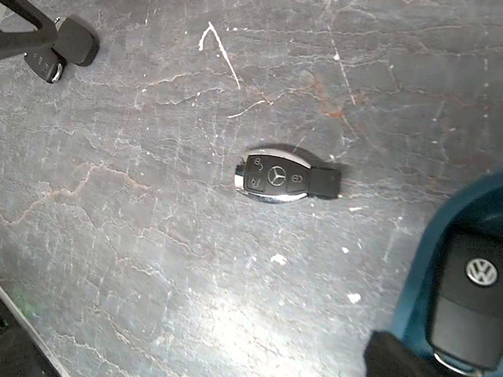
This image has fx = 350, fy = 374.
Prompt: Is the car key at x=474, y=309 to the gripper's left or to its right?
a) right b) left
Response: a) right

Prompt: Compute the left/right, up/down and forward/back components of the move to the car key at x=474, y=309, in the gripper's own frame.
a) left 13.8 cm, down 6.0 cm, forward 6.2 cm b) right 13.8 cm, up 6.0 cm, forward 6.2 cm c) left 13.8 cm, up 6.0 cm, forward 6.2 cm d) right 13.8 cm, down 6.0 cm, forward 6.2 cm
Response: d) right 13.8 cm, down 6.0 cm, forward 6.2 cm

